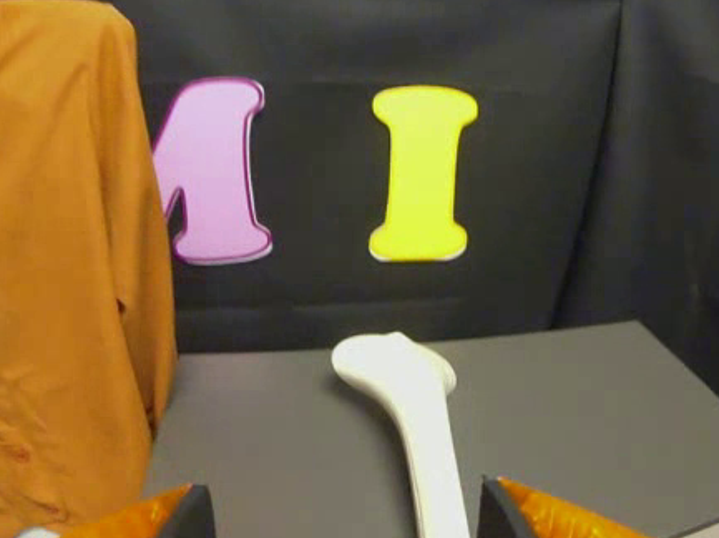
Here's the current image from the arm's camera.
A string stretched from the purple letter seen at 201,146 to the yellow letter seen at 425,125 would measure 34 centimetres.
